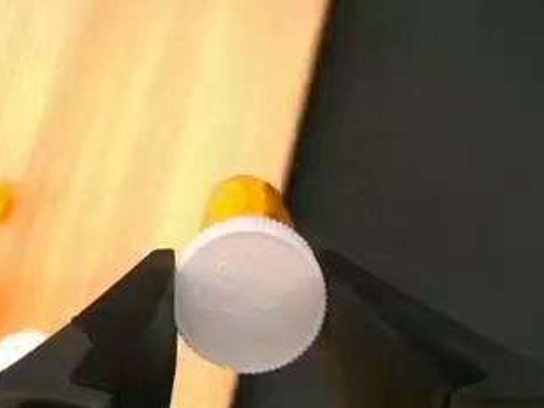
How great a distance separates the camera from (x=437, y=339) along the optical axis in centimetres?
7.2

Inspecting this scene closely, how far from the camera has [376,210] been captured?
1.054 feet

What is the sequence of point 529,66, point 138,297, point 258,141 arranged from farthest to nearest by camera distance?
1. point 529,66
2. point 258,141
3. point 138,297

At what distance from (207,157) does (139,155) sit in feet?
0.124

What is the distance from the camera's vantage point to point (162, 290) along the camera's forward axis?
0.084 metres

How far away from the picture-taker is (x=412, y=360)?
73 millimetres

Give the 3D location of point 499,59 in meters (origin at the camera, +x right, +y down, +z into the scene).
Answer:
(0.121, -0.078, 0.314)

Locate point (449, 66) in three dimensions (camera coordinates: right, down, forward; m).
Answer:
(0.096, -0.075, 0.318)

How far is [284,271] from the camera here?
93 millimetres

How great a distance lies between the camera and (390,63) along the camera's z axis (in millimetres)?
323

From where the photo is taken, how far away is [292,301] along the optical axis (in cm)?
9.4

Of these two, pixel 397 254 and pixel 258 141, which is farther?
pixel 397 254

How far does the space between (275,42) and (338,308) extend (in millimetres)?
213

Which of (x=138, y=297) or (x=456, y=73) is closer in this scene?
(x=138, y=297)

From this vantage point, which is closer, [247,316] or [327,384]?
[247,316]

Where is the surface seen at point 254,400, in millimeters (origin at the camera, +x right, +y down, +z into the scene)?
(-11, 112, 327)

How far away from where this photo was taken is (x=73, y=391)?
0.055 m

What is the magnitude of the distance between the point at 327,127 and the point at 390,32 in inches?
2.51

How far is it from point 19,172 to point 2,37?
3.19 inches

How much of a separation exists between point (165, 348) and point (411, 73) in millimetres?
271

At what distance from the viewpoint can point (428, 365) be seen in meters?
0.070

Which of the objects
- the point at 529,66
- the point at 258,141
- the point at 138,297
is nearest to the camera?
the point at 138,297
